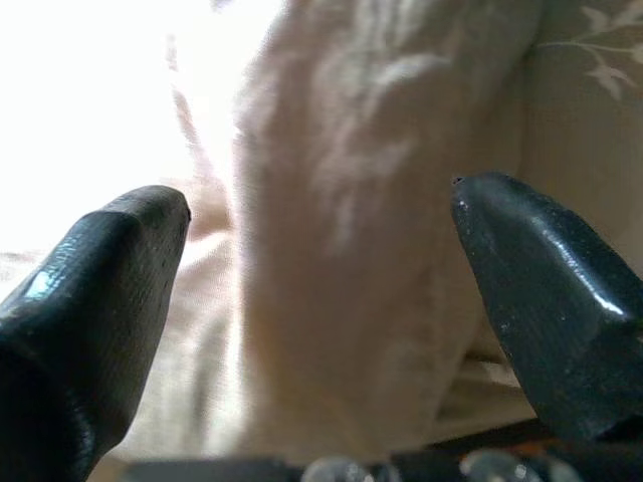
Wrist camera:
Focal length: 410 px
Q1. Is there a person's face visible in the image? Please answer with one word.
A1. No

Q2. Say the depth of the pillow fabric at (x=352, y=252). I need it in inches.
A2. 4.9

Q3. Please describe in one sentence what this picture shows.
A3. The picture shows two dark gripper fingers in front of softly lit, pale beige fabric, with a leaf pattern visible at the upper right and some blurry dark and shiny items along the bottom edge.

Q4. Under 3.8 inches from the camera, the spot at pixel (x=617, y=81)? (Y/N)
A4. N.

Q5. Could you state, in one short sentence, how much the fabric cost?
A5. The price of the fabric cannot be determined from the photo.

